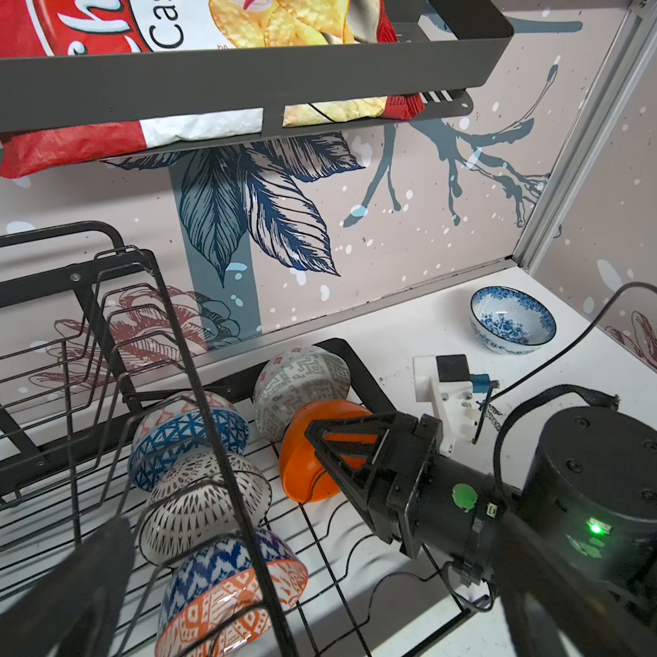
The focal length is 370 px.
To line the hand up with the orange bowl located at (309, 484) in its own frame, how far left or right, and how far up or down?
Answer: 1 millimetre right, 225 millimetres down.
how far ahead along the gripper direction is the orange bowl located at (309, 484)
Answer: 206 millimetres.
